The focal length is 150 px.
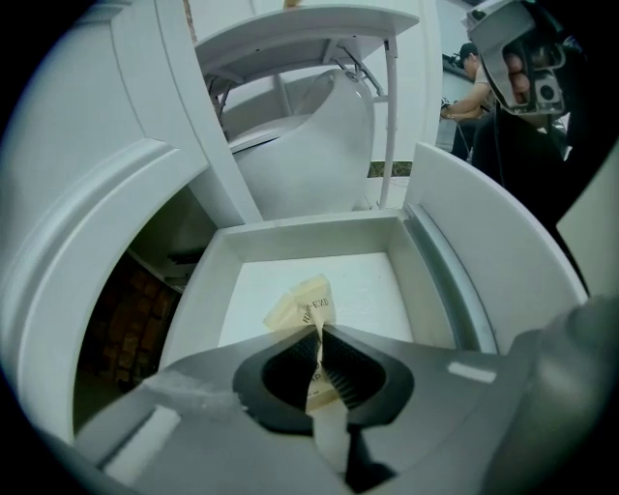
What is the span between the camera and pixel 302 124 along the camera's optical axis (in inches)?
13.26

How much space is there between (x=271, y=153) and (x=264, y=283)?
15.04 inches

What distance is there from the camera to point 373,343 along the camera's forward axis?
7.3cm

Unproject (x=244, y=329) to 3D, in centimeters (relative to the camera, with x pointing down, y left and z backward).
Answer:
(9.0, 7.6, -14.4)

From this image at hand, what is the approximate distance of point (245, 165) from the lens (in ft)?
1.291

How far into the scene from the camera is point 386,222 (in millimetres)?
159

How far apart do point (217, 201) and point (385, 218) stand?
0.204 metres

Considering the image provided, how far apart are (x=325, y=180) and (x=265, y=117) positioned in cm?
54.1

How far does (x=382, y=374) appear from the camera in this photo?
0.161 feet

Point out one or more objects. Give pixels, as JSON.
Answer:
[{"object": "crumpled cream paper packet", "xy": [307, 308]}]

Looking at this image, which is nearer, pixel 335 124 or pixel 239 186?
pixel 239 186

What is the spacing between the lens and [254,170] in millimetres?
407

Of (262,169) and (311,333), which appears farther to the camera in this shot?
(262,169)

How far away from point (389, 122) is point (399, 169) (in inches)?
21.89

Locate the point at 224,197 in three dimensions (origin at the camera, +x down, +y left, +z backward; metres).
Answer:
(-0.063, 0.106, -0.157)

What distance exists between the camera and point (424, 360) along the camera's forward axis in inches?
1.84

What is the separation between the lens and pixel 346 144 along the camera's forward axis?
403 millimetres

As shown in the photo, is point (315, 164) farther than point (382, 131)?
No
